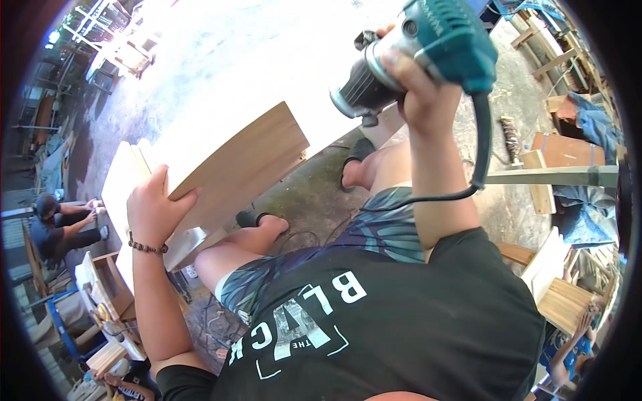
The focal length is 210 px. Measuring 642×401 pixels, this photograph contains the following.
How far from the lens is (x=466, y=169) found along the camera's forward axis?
94.3 cm

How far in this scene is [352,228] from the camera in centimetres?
50.3

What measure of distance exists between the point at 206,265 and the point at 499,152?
1.625 m

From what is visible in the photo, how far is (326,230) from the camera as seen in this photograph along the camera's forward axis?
103.4 cm

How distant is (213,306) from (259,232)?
799mm

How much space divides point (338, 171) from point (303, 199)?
22.2 centimetres

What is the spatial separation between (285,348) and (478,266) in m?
0.247

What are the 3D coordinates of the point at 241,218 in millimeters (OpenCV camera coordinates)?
(-380, 56, 997)

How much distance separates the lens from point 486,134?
0.108 metres

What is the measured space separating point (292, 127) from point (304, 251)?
317 mm

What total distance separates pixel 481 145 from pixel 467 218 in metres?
0.180

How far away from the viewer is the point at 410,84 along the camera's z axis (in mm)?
135

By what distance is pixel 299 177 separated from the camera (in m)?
1.024

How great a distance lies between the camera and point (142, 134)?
1.122m

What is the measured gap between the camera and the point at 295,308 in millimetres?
259

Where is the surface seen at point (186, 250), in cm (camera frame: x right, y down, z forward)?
(-42.1, 14.0, 56.0)

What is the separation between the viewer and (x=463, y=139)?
91.4cm

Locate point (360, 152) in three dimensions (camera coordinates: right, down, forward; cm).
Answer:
(20.3, -25.0, 90.8)
